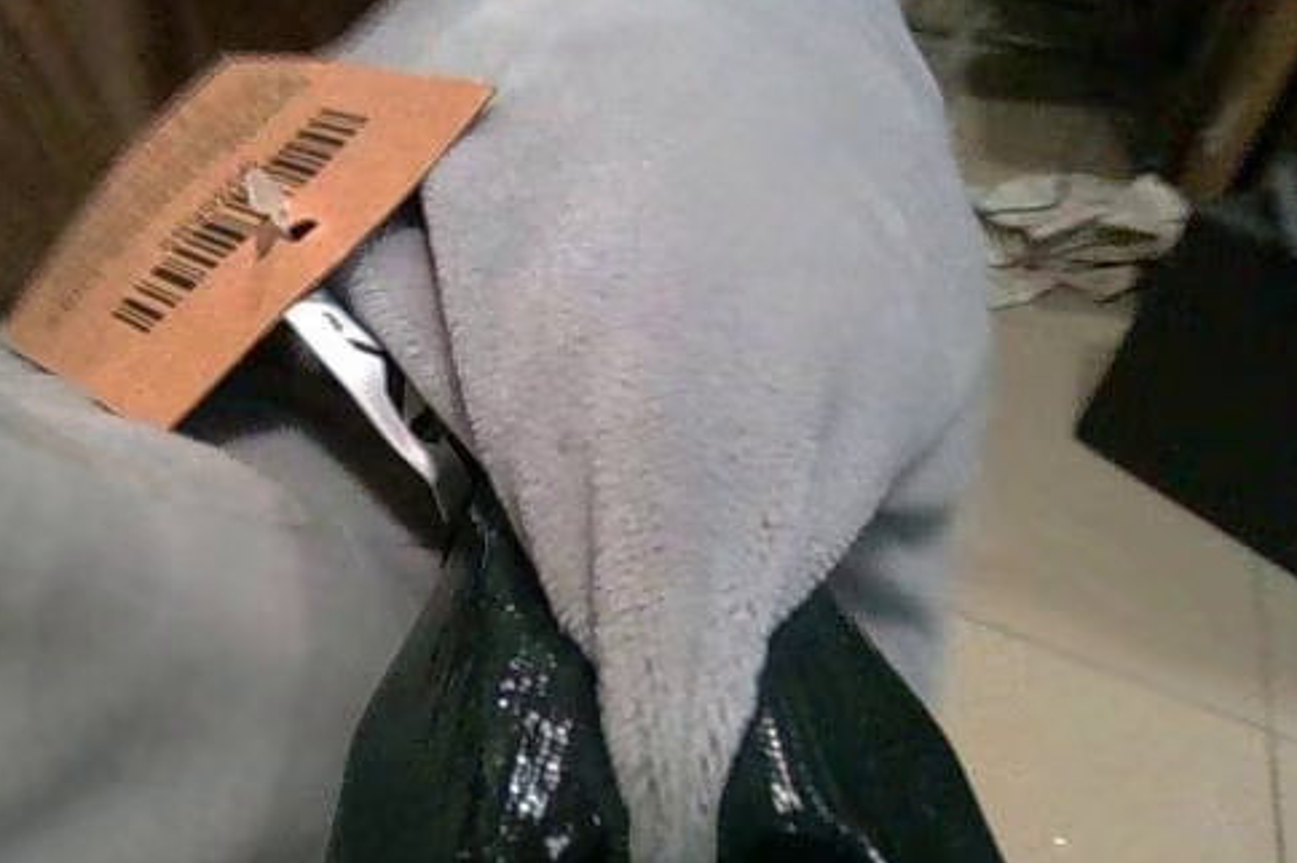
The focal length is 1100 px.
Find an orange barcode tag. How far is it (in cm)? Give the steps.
Position in the image: (245, 221)
Endpoints: (60, 377), (371, 70)
Size in pixels = sqrt((371 - 60)^2 + (377 - 70)^2) = 437 px
Actual size: about 5.2 cm
Distance from the camera = focal length * actual size / size in pixels = 1100 * 5.2 / 437 = 13.1 cm
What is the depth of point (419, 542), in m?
0.107
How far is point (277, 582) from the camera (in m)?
0.104
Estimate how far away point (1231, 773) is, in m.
0.966
